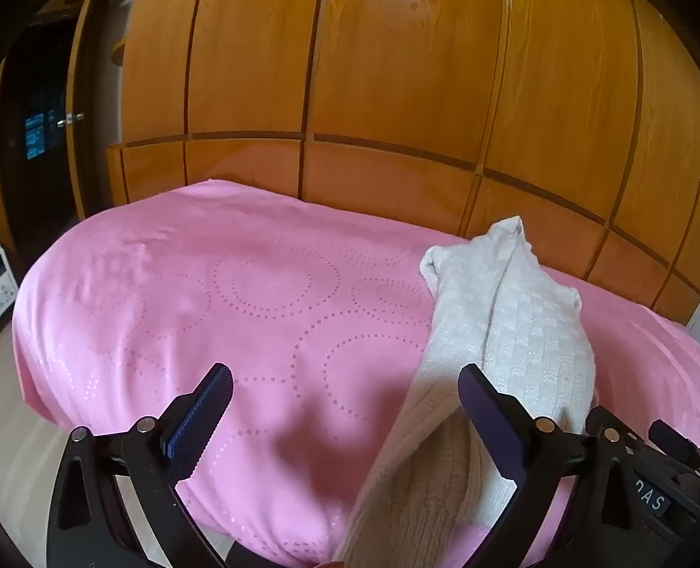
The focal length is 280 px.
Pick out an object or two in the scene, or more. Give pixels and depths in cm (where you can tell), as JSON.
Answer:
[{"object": "pink blanket", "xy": [189, 305], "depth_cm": 27.7}, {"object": "dark doorway", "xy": [32, 139]}, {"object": "garment", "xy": [517, 332], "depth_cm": 22.8}]

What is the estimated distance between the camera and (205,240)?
40.1 cm

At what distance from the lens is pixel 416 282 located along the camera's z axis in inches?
14.90

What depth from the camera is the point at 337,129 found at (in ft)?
1.798

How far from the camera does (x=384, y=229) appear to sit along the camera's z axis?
531 mm

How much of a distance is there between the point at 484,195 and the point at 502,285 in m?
0.331

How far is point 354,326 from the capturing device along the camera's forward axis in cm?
28.9

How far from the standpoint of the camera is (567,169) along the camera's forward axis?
44.5 centimetres

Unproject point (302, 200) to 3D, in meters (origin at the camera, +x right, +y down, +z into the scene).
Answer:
(-0.117, -0.205, 0.656)

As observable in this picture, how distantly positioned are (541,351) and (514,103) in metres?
0.520

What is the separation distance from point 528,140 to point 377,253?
17.03 inches

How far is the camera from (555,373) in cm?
17.8

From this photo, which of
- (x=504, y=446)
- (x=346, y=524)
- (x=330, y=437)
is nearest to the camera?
(x=504, y=446)

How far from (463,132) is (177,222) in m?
0.604

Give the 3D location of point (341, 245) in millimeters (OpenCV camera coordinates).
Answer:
(-14, -61, 438)

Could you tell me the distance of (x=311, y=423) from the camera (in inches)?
7.66

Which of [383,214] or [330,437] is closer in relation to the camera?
[330,437]

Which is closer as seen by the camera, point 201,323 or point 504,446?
point 504,446
